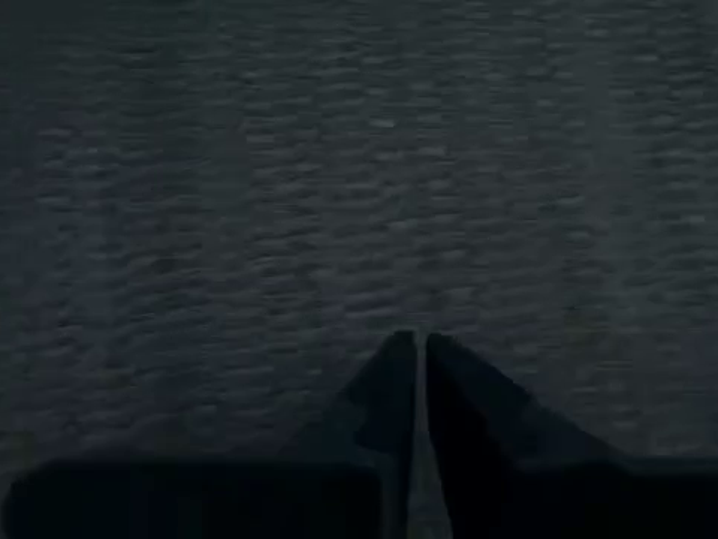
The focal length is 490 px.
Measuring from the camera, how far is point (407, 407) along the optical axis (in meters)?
0.07

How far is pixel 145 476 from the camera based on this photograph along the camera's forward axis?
34mm

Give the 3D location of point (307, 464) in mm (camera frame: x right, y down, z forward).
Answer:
(-4, 14, 35)

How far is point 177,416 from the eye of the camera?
11.7 centimetres

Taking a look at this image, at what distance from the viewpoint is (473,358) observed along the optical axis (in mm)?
89

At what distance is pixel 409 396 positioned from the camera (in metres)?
0.08

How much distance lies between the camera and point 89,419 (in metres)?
0.12

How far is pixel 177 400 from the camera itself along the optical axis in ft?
0.39

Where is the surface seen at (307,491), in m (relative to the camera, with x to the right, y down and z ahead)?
(-0.004, 0.016, 0.034)

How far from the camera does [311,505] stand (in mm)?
34

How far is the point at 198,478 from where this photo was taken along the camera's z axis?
34mm

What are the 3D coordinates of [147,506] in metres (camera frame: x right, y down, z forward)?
(-0.015, 0.017, 0.034)
